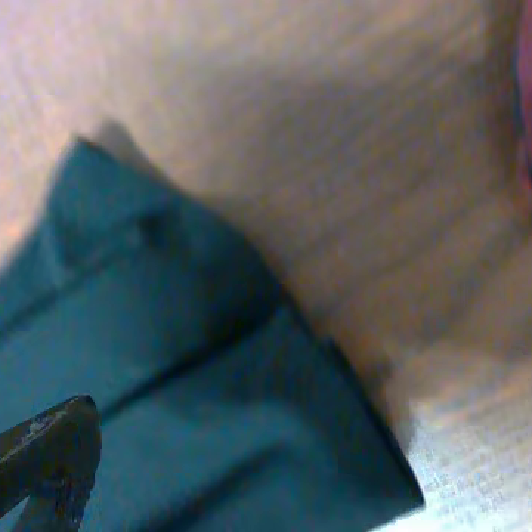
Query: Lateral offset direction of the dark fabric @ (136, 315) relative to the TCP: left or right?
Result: Left
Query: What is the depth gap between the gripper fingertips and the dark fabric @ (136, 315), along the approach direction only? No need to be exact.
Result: 7 centimetres
